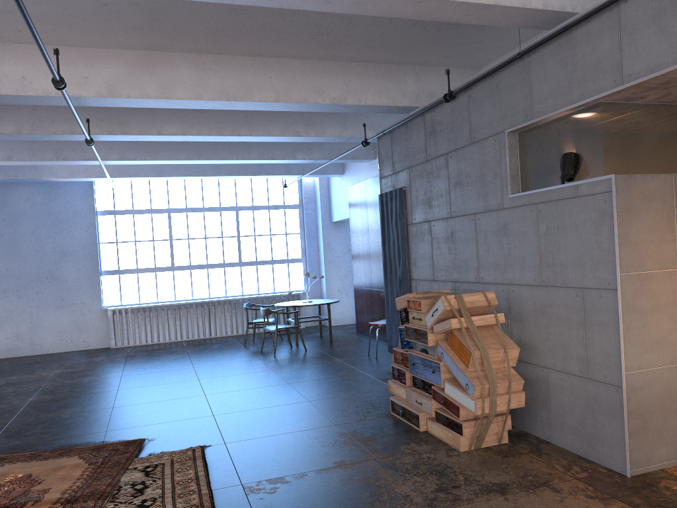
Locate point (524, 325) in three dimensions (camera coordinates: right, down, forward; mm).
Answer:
(1435, 524, 5211)

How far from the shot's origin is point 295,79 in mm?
6691

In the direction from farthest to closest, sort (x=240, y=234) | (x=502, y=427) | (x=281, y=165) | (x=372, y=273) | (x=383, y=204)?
(x=240, y=234) → (x=281, y=165) → (x=372, y=273) → (x=383, y=204) → (x=502, y=427)

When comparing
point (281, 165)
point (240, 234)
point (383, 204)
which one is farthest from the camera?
point (240, 234)

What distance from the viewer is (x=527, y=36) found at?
21.2 feet

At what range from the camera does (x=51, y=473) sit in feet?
16.0

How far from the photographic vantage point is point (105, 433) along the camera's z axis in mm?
6092

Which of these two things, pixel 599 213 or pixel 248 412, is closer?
pixel 599 213

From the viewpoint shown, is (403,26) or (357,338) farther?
(357,338)

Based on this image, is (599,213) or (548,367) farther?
(548,367)

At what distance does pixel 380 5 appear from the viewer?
13.8ft

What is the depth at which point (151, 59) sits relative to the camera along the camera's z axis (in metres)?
6.17

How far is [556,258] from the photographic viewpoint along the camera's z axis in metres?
4.74

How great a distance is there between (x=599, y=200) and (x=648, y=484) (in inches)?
78.6

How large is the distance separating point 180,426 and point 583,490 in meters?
4.08

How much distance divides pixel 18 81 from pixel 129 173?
583 centimetres

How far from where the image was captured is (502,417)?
4.97 metres

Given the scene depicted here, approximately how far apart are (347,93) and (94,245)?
8257 mm

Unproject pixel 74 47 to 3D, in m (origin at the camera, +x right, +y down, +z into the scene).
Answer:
(-2.92, -2.22, 5.92)

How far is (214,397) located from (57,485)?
2.88m

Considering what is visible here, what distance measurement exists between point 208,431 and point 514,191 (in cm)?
380

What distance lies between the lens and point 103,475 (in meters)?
4.76

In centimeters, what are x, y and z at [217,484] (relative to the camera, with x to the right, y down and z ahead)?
(-112, 167, 450)
